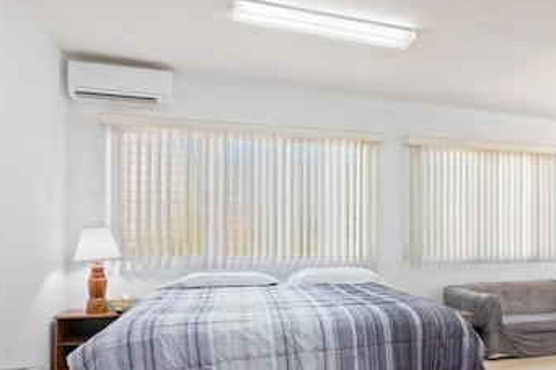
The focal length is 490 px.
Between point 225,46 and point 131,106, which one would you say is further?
point 131,106

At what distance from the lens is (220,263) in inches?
181

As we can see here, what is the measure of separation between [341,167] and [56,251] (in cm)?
252

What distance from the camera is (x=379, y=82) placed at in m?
4.46

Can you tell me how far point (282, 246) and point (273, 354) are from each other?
214cm

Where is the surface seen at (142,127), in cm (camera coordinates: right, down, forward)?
(-112, -47, 460)

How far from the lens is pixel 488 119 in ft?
17.1

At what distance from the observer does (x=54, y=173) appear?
4.18 meters

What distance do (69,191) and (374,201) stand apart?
2.68 meters

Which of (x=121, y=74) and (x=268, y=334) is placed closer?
(x=268, y=334)

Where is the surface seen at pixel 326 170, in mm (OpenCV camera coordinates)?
(498, -134, 4814)

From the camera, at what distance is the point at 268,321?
2650 mm

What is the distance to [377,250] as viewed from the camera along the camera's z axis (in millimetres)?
4819

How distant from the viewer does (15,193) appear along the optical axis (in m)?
3.35

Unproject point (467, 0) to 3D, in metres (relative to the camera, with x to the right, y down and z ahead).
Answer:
(1.12, -1.09, 2.85)

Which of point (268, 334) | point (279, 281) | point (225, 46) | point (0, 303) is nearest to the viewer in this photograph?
point (268, 334)

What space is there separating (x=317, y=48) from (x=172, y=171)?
1727 millimetres

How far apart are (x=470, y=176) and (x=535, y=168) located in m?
0.85

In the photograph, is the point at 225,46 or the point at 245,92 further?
the point at 245,92

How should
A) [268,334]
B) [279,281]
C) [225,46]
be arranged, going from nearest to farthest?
[268,334]
[225,46]
[279,281]

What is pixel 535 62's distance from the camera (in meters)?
3.72

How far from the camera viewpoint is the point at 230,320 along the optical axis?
2.67m

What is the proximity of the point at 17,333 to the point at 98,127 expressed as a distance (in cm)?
190
